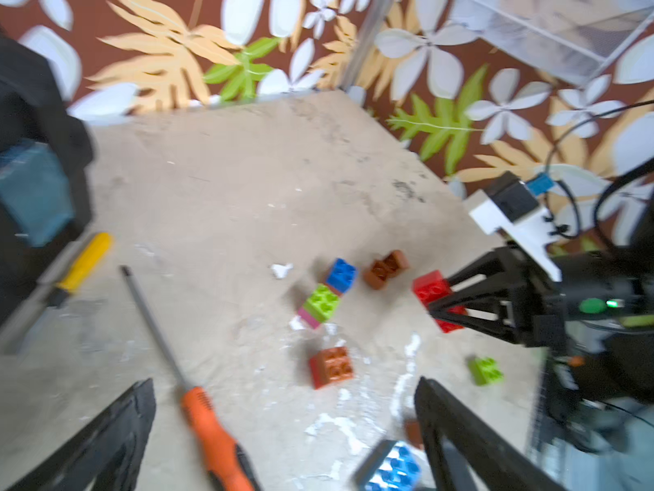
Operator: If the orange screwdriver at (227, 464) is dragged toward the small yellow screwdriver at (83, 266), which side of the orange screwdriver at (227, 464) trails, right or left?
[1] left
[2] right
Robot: [2] right
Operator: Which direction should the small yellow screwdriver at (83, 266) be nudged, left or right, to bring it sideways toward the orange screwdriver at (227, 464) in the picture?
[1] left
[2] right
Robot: [2] right
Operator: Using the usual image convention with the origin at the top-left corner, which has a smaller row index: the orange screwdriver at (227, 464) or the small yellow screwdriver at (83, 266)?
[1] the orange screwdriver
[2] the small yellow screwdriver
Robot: [2] the small yellow screwdriver
